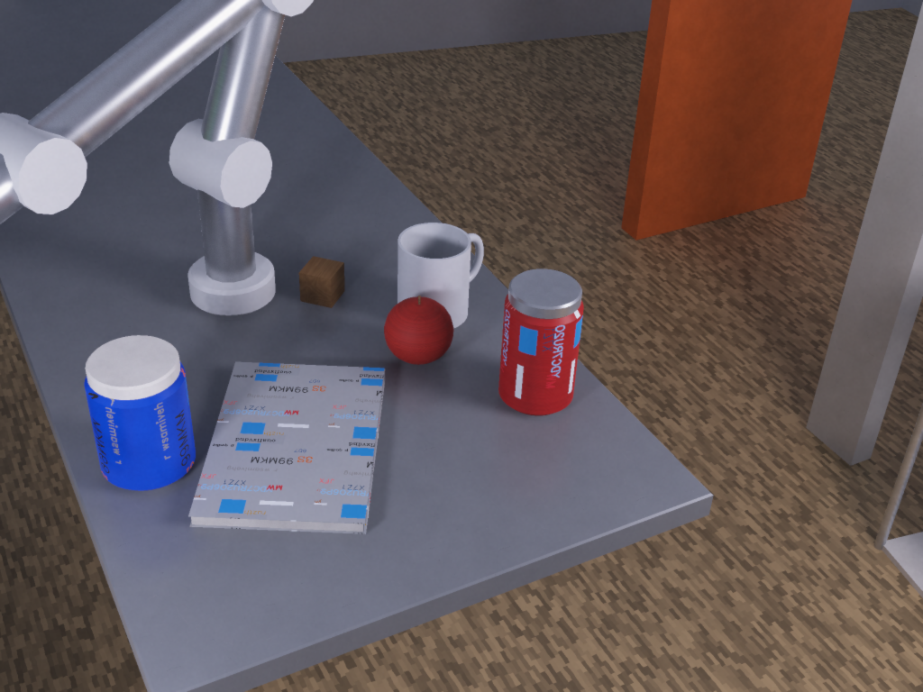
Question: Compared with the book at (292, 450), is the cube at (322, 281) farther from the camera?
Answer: yes

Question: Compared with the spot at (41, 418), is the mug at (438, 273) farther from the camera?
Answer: no

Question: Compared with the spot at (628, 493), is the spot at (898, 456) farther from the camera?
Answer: yes

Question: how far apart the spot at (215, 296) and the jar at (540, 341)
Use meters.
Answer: 0.40

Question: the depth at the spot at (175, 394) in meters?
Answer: 1.04

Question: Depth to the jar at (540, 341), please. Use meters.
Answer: 1.14

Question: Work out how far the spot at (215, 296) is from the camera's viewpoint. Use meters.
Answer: 1.31

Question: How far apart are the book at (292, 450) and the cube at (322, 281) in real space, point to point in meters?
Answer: 0.27

